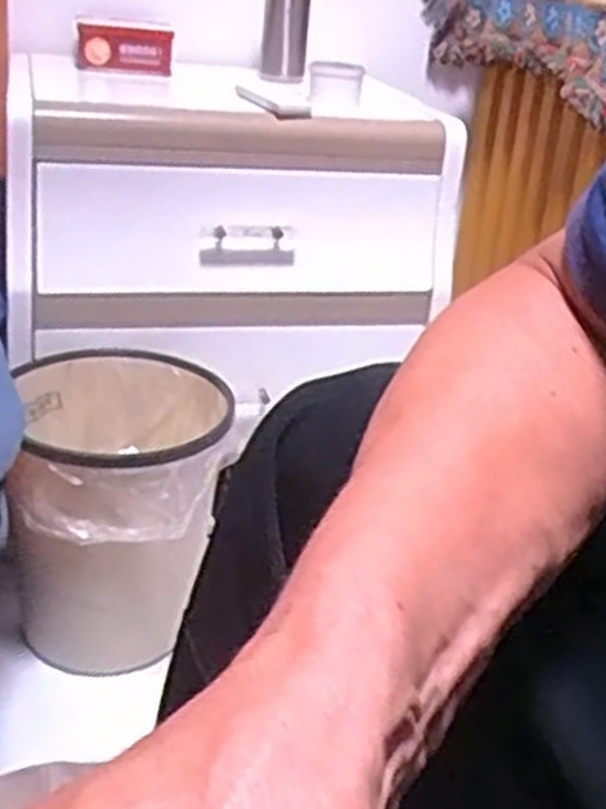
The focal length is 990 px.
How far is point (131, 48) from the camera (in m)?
1.219
